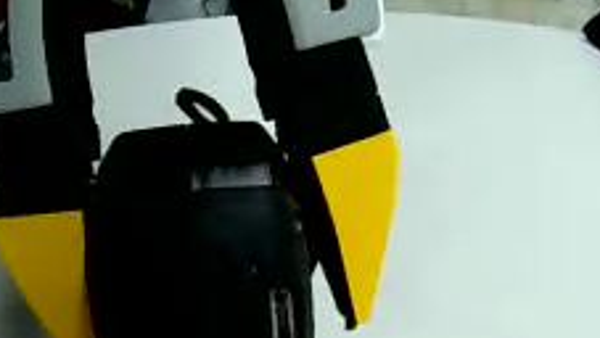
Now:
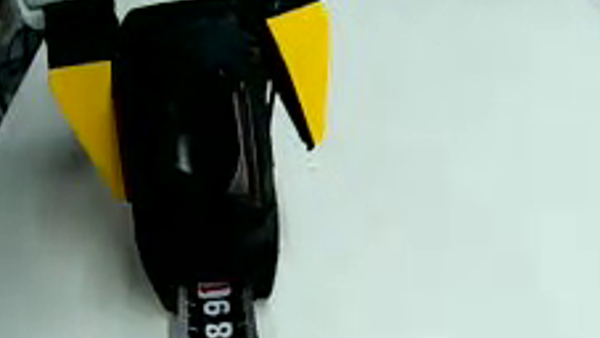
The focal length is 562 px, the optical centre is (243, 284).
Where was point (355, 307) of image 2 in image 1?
out of view
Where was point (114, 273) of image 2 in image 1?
out of view
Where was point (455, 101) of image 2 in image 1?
[488, 217]
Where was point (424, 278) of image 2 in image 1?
out of view
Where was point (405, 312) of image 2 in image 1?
out of view
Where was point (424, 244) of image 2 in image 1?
out of view
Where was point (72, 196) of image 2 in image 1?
out of view
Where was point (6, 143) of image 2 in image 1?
out of view
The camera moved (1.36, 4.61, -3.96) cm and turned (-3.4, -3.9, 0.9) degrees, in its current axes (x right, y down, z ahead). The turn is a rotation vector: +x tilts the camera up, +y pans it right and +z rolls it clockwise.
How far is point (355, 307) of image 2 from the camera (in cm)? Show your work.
In image 1: out of view, so can't triangulate
Estimated depth ≈ 17.2 cm
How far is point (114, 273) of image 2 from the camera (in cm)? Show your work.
In image 1: out of view, so can't triangulate
Estimated depth ≈ 18.9 cm
